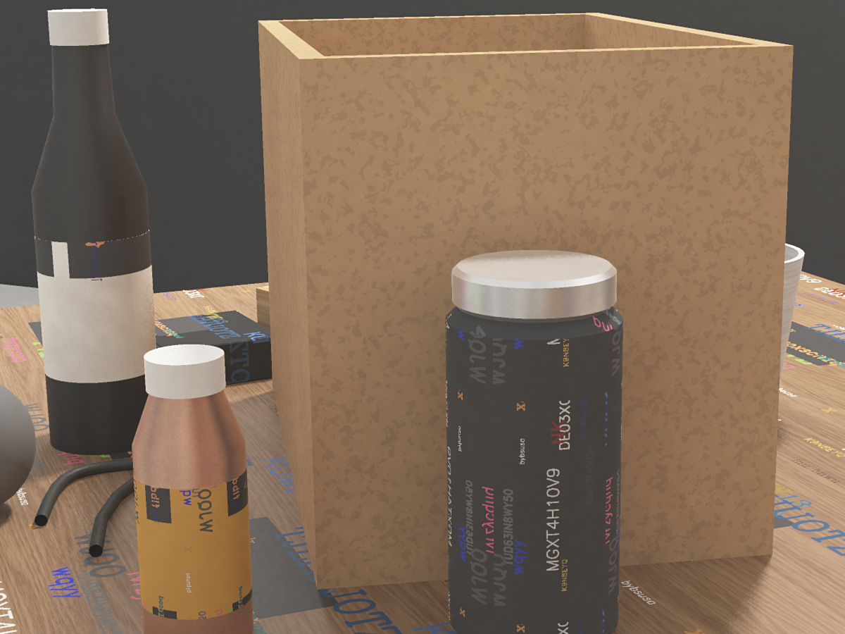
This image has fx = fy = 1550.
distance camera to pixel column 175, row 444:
0.573 m
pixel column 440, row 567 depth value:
0.655 m
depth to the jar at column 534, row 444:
0.555 m
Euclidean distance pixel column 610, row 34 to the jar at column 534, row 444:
0.364 m
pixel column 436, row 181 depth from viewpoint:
0.616 m
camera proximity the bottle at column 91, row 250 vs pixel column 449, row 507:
pixel column 449, row 507
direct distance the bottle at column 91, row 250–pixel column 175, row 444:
0.252 m
